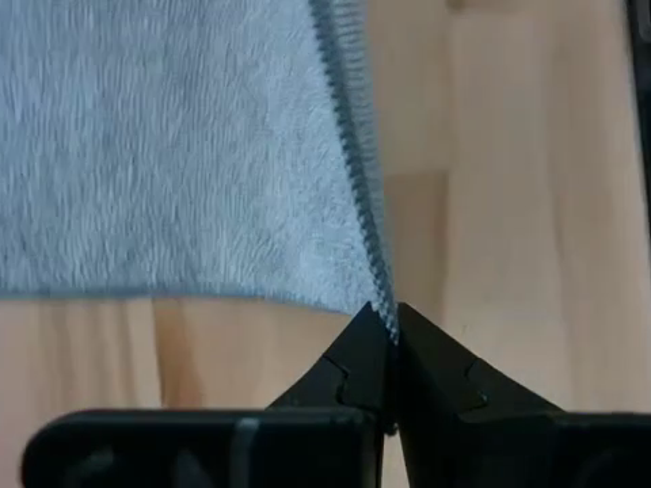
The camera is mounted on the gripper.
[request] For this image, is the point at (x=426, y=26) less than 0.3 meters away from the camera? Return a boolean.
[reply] True
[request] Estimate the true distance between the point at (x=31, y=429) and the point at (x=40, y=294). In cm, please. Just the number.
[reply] 4.9
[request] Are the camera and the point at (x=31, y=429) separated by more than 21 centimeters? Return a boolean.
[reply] False
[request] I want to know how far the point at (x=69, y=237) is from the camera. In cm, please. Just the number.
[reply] 16.8
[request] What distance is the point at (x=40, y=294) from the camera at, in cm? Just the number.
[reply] 16.6
